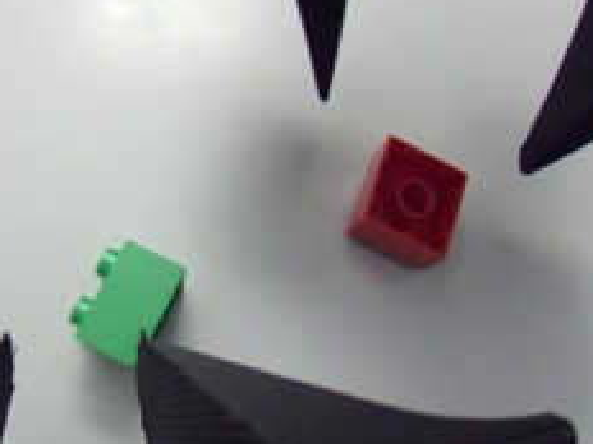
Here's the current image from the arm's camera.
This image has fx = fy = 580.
true distance the point at (525, 310) to the point at (361, 185): 8.2 cm
range to the point at (126, 276): 15.5 cm
the point at (548, 276) to the point at (98, 11) straight line: 20.8 cm
the point at (126, 276) to the point at (284, 37) dist: 11.8 cm
measured depth of the point at (361, 185): 21.1 cm
sensor-to-point at (548, 276) distance: 21.9 cm
